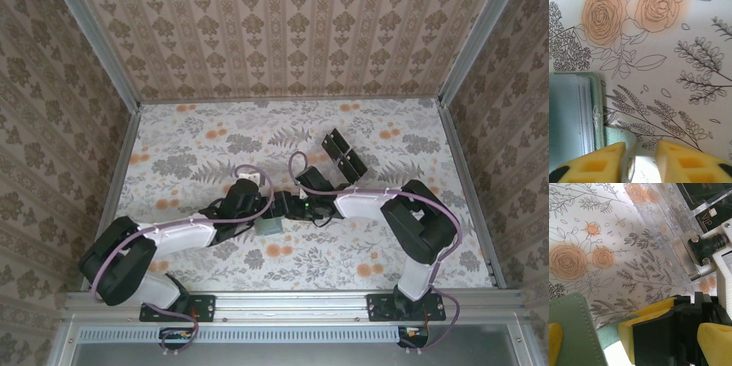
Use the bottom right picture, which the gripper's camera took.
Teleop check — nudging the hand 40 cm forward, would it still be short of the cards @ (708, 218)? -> no
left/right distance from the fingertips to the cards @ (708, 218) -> 0.12 m to the right.
